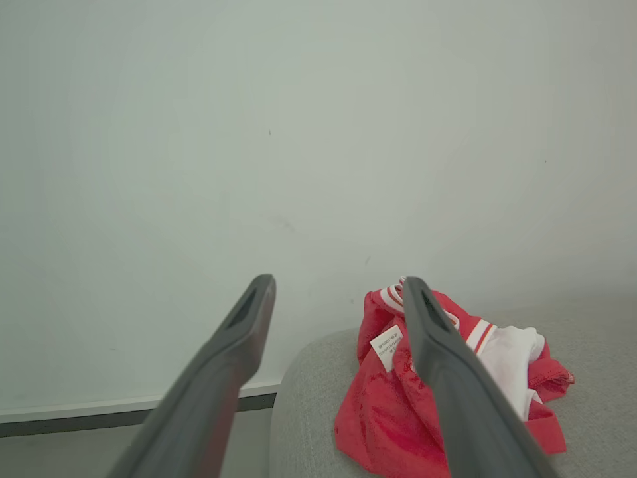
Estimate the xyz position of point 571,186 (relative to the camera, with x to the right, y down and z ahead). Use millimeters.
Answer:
(542, -114, 656)

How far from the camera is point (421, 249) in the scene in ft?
2.18

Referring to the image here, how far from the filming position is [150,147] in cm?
55.2

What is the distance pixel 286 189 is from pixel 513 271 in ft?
1.77

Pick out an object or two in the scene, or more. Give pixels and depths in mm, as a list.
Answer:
- wall (250,132): 564 mm

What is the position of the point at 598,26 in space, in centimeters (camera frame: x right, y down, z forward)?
(51.8, -39.6, 56.7)

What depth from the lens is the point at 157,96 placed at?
0.53m

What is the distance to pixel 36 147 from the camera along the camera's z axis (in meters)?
0.53

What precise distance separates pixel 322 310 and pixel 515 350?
17.39 inches

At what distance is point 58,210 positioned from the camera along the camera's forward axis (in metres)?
0.56

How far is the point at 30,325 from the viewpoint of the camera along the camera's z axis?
0.61 m

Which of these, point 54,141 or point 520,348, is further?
point 54,141

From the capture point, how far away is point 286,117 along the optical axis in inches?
22.20

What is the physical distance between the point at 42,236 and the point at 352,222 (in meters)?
0.54

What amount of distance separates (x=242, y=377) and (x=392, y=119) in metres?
0.58

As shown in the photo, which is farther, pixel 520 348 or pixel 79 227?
pixel 79 227

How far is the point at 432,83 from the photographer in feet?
1.88
